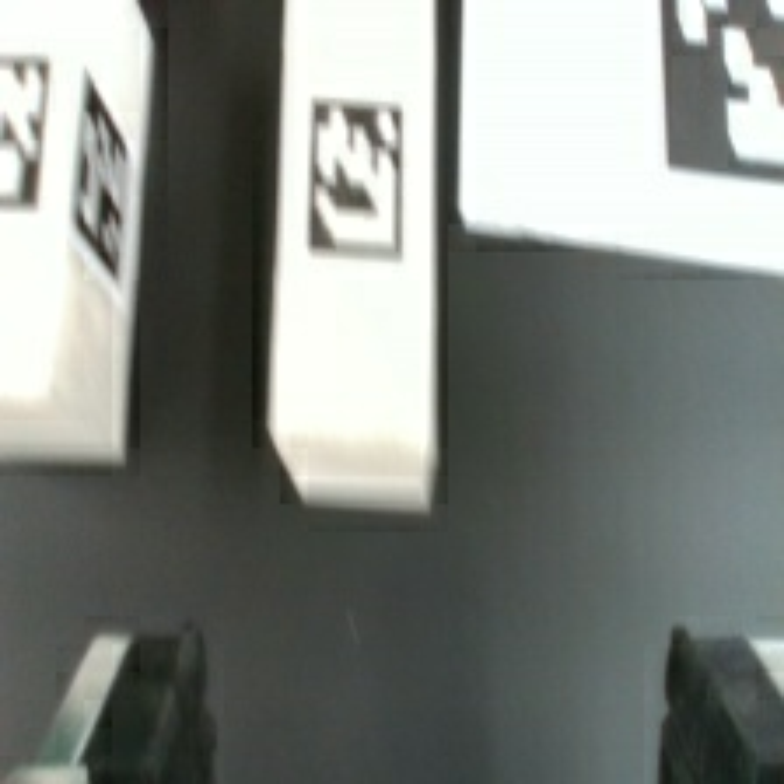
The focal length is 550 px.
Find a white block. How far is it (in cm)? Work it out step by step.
Location: (351, 397)
Opposite edges: (278, 255), (435, 255)
Size in pixels = 435 - 278 = 157 px
Physical size ~ 3.2 cm
Depth = focal length * physical size / size in pixels = 550 * 3.2 / 157 = 11.2 cm
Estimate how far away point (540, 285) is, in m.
0.142
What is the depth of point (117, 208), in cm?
13.5
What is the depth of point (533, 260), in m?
0.143
